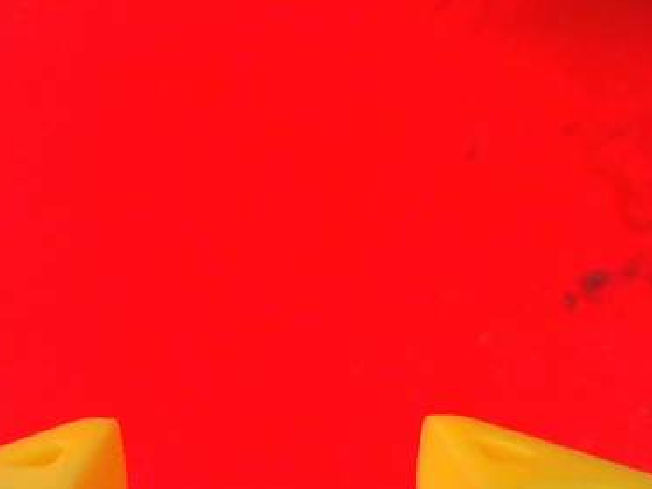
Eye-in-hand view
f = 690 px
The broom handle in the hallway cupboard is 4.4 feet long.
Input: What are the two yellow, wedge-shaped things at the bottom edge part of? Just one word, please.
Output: Gripper
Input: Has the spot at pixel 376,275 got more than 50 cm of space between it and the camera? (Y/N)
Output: N.
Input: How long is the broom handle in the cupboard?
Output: The broom handle is 4.4 feet long.
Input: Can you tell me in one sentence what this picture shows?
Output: Two yellow gripper fingertips poke in at the bottom of the view, over a bright red surface with some dark smudges on the right.
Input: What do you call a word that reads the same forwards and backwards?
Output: A word that reads the same both ways is called a palindrome.
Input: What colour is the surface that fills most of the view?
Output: The surface is bright red.
